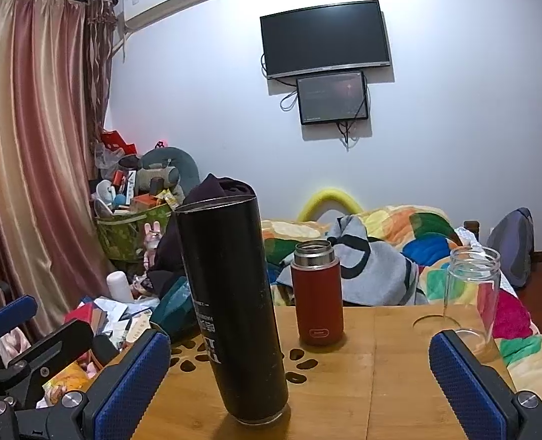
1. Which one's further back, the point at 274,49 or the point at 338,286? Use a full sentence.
Of the point at 274,49 and the point at 338,286, the camera is farther from the point at 274,49.
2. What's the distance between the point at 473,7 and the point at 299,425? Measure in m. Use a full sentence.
Taking depth into account, the point at 473,7 and the point at 299,425 are 2.2 metres apart.
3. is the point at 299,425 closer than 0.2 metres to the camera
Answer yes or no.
No
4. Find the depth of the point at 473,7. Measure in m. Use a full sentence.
Measured from the camera, the point at 473,7 is 1.3 metres away.
